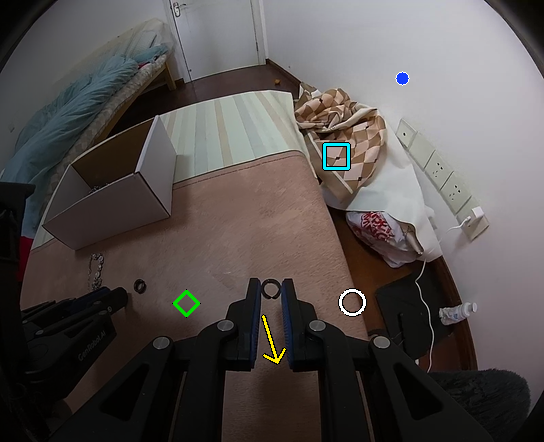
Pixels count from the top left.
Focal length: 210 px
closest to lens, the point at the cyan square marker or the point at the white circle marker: The point at the white circle marker
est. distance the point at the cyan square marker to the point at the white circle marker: 574 mm
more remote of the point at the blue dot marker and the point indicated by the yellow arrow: The point at the blue dot marker
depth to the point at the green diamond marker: 163 mm
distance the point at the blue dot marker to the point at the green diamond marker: 788 mm
